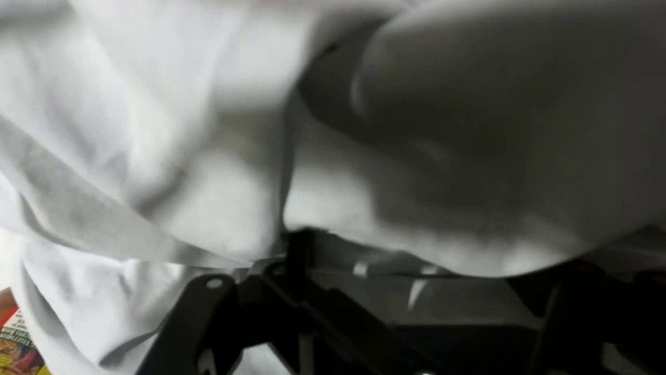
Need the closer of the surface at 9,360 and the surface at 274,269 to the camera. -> the surface at 274,269
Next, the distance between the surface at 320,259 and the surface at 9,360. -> approximately 16.2 centimeters
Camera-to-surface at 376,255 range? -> approximately 12.8 centimeters
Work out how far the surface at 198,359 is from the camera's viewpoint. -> approximately 8.3 centimeters
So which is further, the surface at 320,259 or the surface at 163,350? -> the surface at 320,259
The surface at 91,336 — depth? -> approximately 15.1 centimeters
